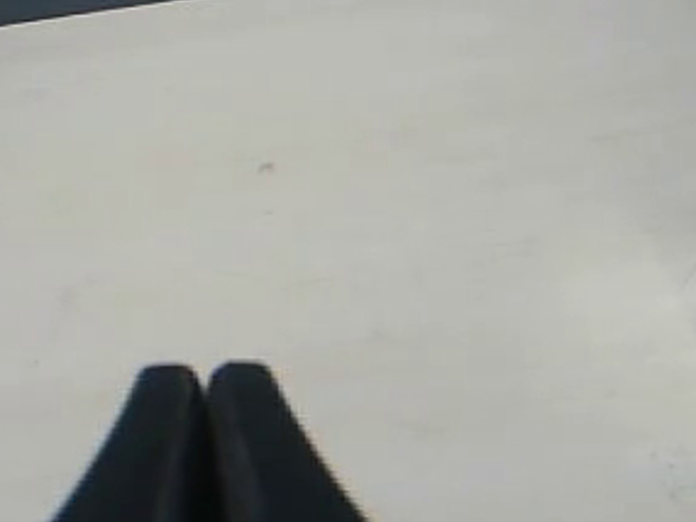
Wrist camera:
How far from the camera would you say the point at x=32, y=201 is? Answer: 0.546 m.
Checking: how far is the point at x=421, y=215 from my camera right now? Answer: Around 0.503 m.
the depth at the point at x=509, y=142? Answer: 0.543 m, roughly.
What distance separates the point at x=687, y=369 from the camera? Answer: 0.417 m, roughly.
